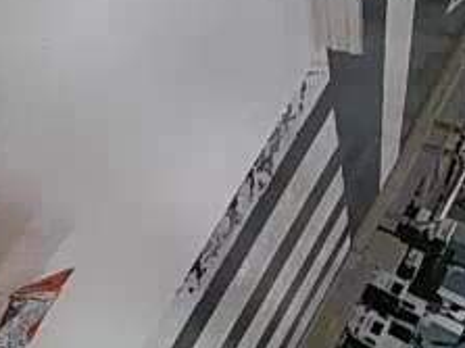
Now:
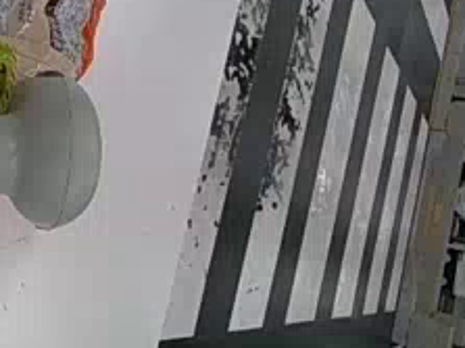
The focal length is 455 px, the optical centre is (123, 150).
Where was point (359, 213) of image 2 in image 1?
[264, 311]
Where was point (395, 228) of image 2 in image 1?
[293, 326]
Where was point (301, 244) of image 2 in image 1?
[202, 331]
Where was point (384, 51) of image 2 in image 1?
[338, 168]
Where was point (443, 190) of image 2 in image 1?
[343, 305]
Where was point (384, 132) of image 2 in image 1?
[311, 242]
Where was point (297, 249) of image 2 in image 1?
[196, 334]
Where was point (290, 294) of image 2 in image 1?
out of view
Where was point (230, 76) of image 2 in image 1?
hidden
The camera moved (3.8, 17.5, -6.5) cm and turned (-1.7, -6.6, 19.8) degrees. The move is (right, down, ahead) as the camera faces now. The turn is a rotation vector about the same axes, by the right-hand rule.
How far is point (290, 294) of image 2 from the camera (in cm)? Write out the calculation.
Same point in image 1: out of view, so can't triangulate
Depth by eye ≈ 280.7 cm
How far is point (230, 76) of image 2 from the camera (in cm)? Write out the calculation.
Same point in image 1: hidden, so can't triangulate
Depth by eye ≈ 197.4 cm
